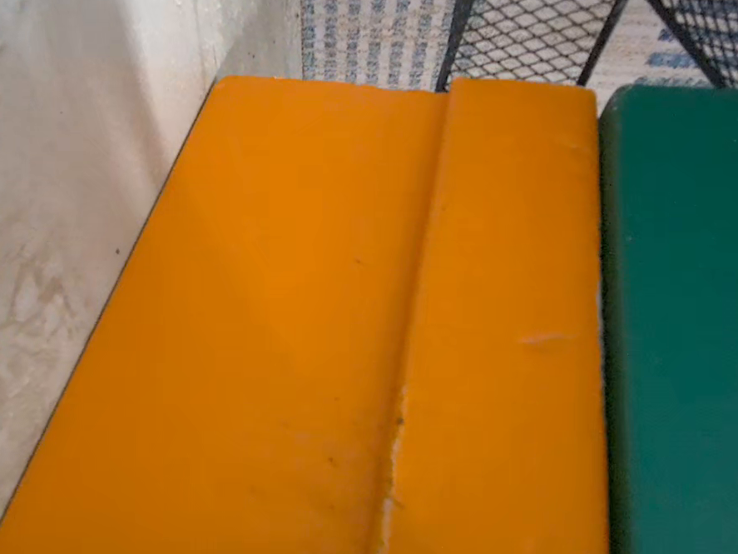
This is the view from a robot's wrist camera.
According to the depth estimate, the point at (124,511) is 4 inches from the camera.
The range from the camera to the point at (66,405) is 5 inches.
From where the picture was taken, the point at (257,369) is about 5 inches away.
